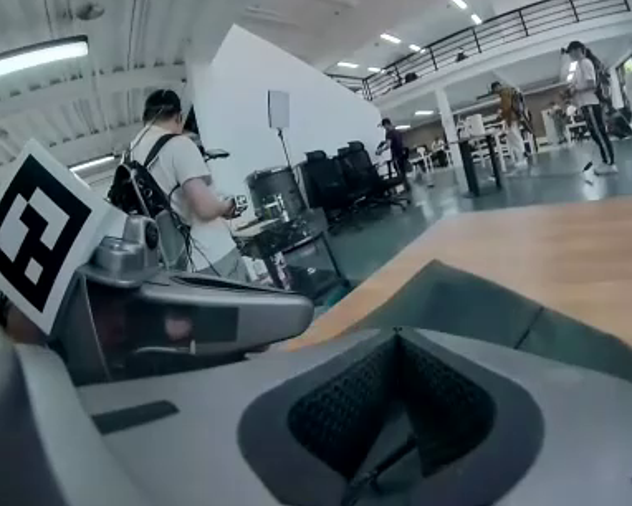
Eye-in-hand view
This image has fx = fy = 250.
I want to know how far the spot at pixel (543,300) is from the camera.
[A] 2 ft [B] 1 ft

[B] 1 ft

Depth to the spot at pixel (353,166), please.
[A] 12 ft [B] 8 ft

[A] 12 ft

Please estimate how far the spot at pixel (353,166) lies from the spot at pixel (341,283).
[A] 24 ft [B] 11 ft [C] 8 ft [D] 17 ft

[C] 8 ft

Would you say the spot at pixel (245,311) is behind the spot at pixel (341,283), depth-wise, from the camera's view?
[A] Yes [B] No

[B] No

How much distance lies between the spot at pixel (202,37) and the spot at pixel (358,177), point to point?
[A] 15 ft [B] 9 ft

[B] 9 ft

Depth check: which is nearer the camera, the spot at pixel (358,177) or the spot at pixel (435,253)?
[A] the spot at pixel (358,177) [B] the spot at pixel (435,253)

[B] the spot at pixel (435,253)

depth from camera for the spot at pixel (202,37)
[A] 1 ft [B] 4 ft [C] 7 ft [D] 2 ft

[C] 7 ft

Taking depth into account, what's the distance between the spot at pixel (543,300) and the spot at pixel (435,253)?

1 ft

